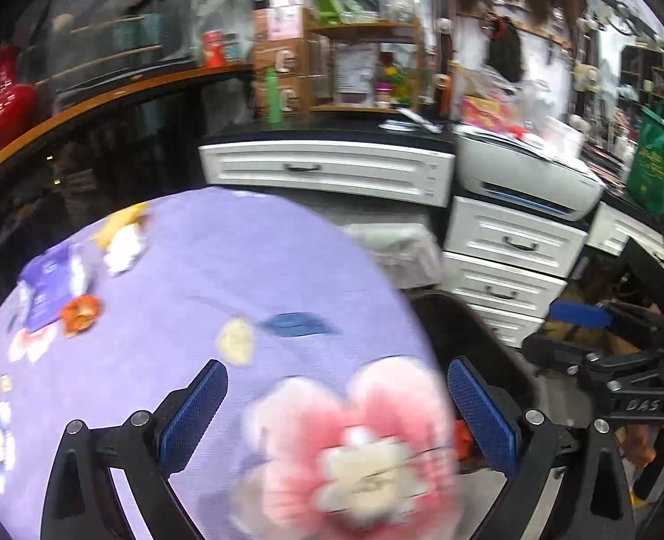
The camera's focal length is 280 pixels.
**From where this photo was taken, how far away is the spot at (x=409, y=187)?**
66.3 cm

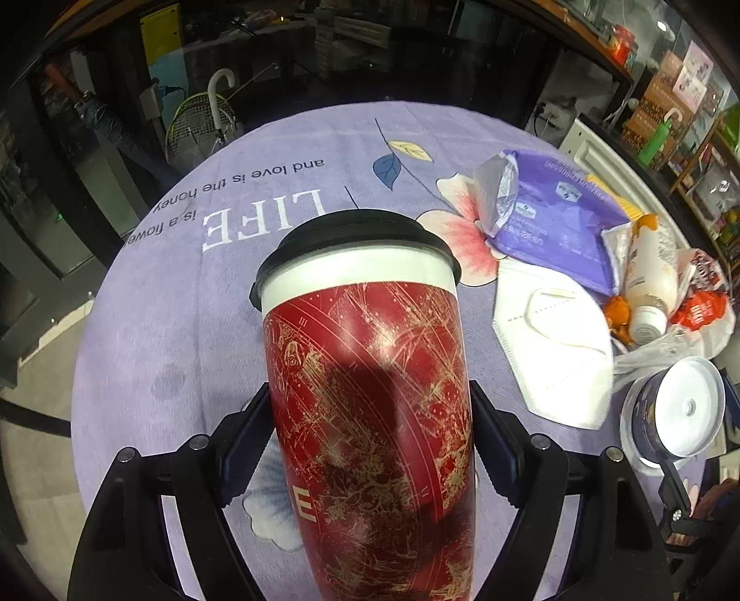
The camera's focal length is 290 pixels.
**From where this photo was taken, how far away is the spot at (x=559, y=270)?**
20.1 cm

